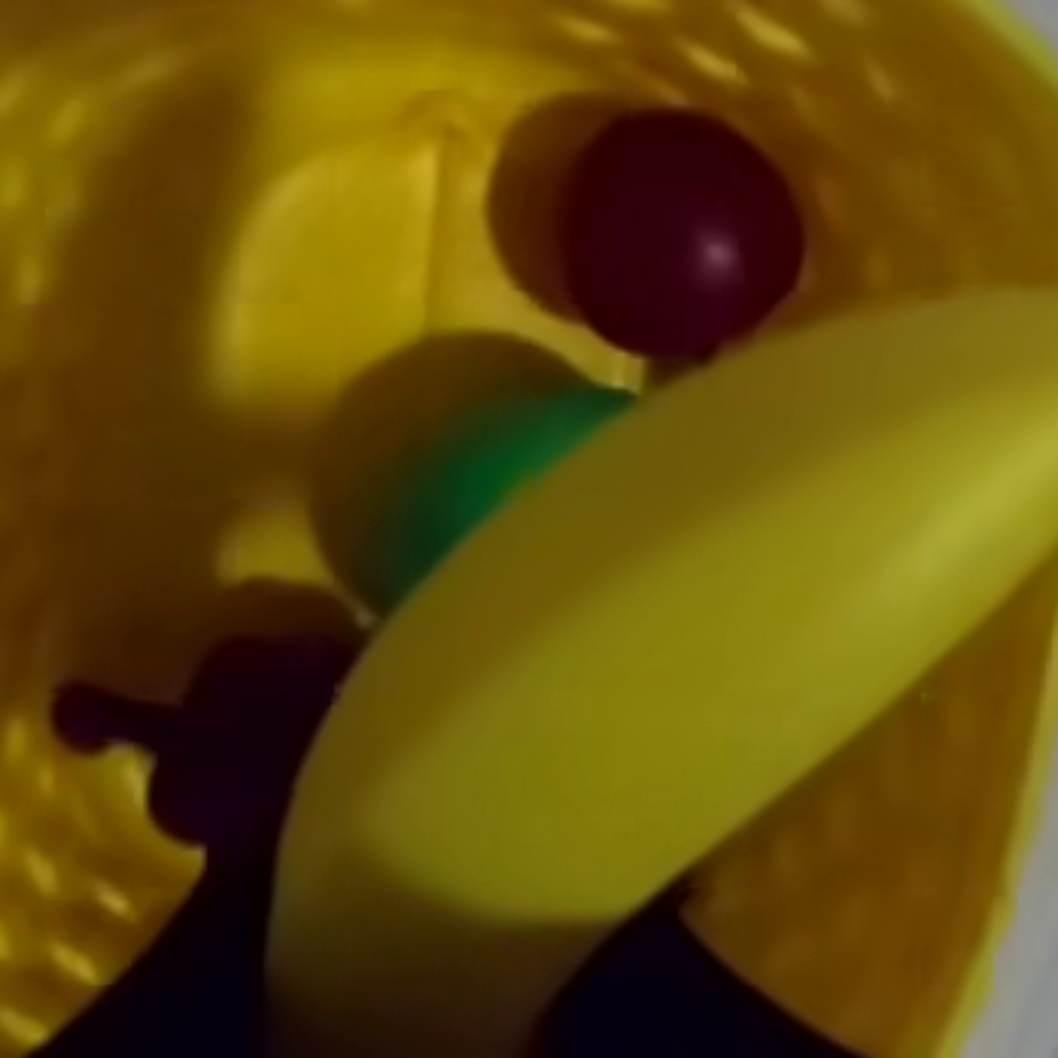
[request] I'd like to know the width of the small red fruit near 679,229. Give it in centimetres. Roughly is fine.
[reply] 4 cm
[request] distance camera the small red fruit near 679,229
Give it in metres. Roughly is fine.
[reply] 0.20 m
